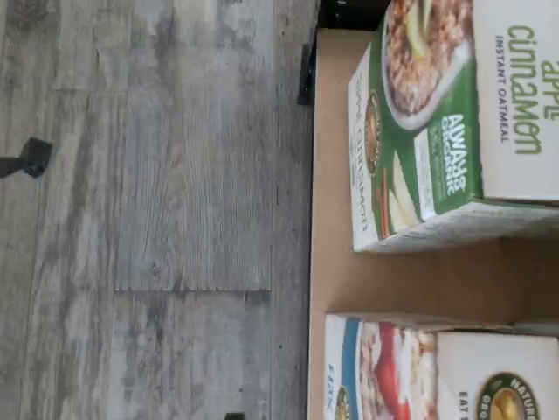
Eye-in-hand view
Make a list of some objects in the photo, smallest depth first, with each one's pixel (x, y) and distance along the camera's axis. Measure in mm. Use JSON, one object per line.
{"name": "green oatmeal box", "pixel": [453, 105], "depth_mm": 195}
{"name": "white and blue oatmeal box", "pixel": [374, 370], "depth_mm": 236}

